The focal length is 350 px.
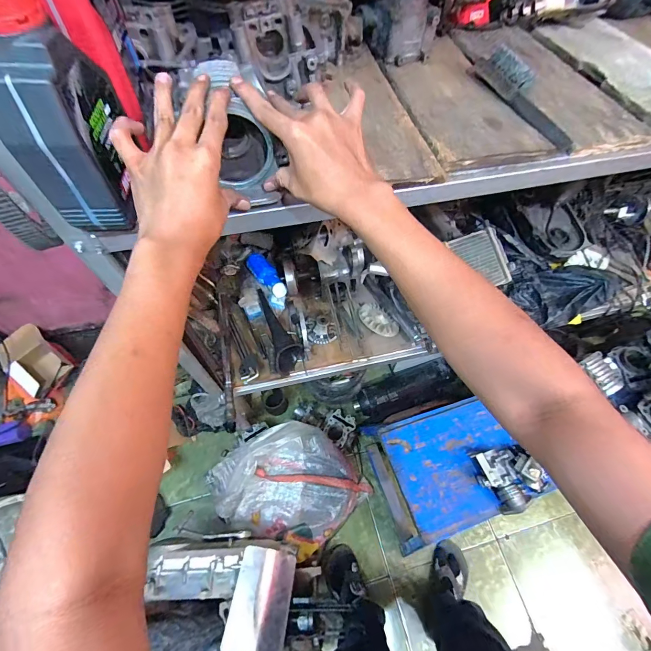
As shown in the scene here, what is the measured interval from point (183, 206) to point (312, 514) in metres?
1.013

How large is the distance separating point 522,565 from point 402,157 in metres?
1.305

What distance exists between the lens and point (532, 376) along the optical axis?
0.864 ft

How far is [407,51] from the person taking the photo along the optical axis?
1.996 feet

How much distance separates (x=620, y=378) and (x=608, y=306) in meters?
0.272

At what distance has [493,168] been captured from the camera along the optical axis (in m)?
0.486

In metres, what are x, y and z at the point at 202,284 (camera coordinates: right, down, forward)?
(-0.363, -0.122, 1.054)

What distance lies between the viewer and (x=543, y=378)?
25.9 cm

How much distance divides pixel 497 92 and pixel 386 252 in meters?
0.438

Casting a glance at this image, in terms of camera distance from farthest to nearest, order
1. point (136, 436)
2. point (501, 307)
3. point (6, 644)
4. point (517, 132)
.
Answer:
point (517, 132) > point (501, 307) > point (136, 436) > point (6, 644)

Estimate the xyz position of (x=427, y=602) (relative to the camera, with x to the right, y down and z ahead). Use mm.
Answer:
(317, 859, 1049)

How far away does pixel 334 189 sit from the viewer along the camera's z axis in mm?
342

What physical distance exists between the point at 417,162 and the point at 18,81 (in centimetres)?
40.4

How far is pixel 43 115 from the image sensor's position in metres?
0.290

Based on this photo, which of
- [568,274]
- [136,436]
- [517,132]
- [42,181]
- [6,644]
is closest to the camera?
[6,644]

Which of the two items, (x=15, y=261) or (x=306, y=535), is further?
(x=15, y=261)

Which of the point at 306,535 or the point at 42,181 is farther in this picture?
the point at 306,535

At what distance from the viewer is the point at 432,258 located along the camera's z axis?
31.0cm

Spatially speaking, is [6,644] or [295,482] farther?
[295,482]

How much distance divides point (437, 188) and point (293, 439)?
86.2cm

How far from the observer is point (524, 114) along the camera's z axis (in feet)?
1.737

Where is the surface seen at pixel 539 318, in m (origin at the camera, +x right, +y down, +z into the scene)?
(0.601, -0.020, 0.963)

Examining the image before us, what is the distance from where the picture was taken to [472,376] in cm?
30.2
